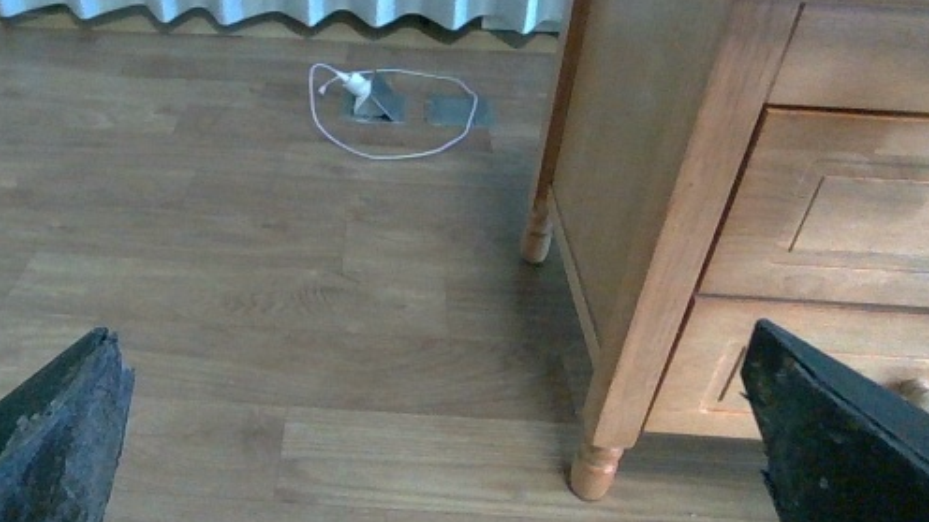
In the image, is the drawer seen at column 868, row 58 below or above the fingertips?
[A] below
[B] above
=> [B] above
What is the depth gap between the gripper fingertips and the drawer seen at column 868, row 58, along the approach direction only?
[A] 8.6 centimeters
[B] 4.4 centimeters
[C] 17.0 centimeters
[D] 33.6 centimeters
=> [D] 33.6 centimeters
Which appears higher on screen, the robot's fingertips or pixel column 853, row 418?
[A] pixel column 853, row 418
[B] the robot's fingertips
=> [B] the robot's fingertips
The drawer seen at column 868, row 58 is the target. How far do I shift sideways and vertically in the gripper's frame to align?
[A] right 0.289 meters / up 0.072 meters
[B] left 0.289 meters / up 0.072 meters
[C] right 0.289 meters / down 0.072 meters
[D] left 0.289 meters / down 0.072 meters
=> [C] right 0.289 meters / down 0.072 meters
